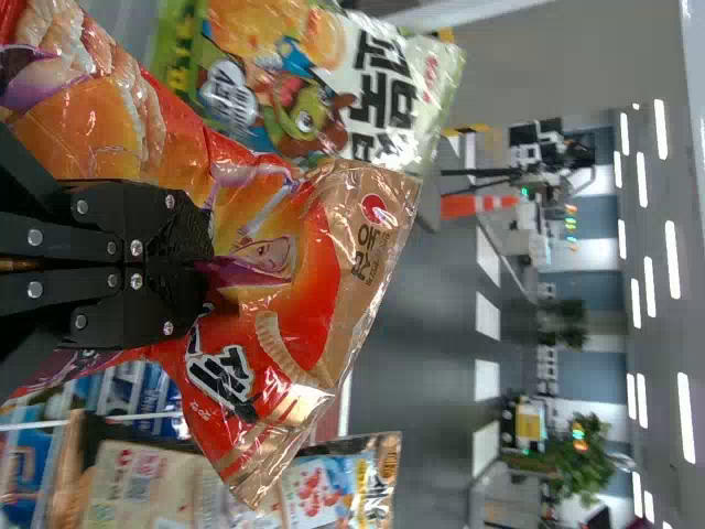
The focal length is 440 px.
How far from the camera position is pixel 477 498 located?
4969 mm

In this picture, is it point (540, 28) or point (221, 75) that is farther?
point (540, 28)

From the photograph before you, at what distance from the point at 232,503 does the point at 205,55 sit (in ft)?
0.918

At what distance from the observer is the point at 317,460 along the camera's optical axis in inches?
10.87

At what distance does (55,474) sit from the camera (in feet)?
0.833

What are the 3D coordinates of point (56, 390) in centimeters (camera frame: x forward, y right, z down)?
(34.0, -23.7, 10.2)

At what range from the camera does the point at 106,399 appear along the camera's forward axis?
0.339m

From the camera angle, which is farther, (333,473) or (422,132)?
(422,132)

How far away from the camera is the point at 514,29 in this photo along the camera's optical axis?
1.233 ft

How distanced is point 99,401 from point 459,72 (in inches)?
15.74

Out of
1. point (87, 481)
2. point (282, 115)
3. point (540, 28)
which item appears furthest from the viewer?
point (540, 28)

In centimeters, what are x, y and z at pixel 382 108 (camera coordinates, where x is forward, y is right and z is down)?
(32.9, 1.9, -11.7)

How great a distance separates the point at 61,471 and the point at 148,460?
0.054m

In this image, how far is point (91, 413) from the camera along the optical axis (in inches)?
10.54

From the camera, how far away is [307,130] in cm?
31.2

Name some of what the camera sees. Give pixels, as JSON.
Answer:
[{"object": "orange snack bag", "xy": [340, 252]}]

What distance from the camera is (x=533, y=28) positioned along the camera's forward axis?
0.378 m

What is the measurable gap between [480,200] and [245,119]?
3.823 m
